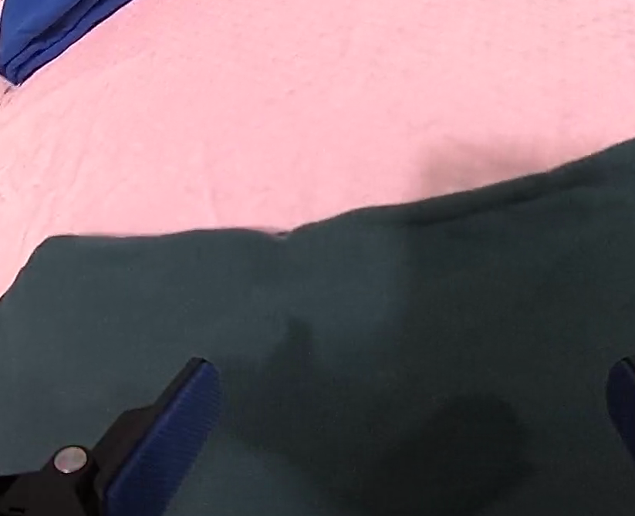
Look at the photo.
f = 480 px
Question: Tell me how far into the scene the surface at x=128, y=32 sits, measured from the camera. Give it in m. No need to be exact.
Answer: Somewhere near 0.30 m.

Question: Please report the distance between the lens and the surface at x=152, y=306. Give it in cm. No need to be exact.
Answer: Roughly 19 cm from the viewpoint.

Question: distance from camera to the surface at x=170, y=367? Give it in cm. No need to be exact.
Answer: Approximately 18 cm.

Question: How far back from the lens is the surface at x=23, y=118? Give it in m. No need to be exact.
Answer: I'd estimate 0.30 m.

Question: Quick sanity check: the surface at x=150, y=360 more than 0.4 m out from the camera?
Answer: no

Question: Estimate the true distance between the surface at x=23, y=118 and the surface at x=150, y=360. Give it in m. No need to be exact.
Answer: It's about 0.25 m.

